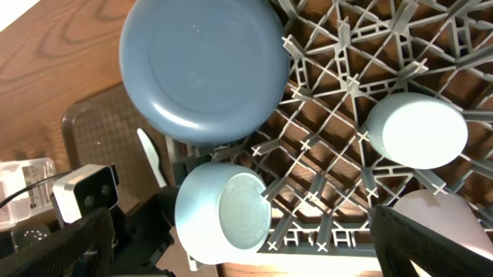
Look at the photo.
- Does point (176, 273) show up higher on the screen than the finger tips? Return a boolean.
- false
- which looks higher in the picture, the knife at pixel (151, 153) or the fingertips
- the knife at pixel (151, 153)
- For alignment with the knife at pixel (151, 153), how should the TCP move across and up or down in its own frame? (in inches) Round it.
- 6 inches left / 5 inches down
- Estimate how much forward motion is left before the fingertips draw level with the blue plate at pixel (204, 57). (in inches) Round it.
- 7 inches
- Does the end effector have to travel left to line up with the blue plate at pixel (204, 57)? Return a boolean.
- true
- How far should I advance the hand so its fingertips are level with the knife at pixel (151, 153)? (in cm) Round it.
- 31 centimeters
